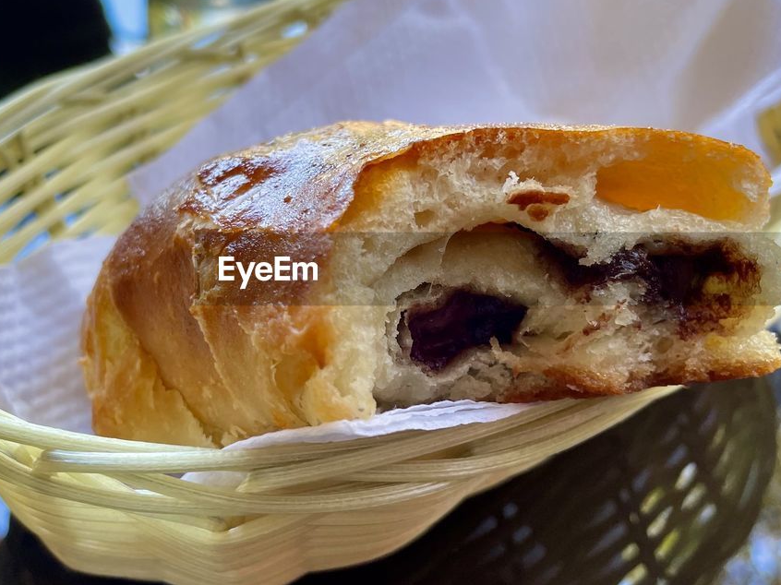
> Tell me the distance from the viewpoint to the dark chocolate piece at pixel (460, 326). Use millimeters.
168 millimetres.
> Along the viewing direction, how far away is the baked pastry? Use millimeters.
164 millimetres.
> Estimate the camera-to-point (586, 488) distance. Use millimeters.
190 millimetres.
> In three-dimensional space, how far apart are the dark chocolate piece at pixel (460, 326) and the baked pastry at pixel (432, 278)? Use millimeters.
9 millimetres.
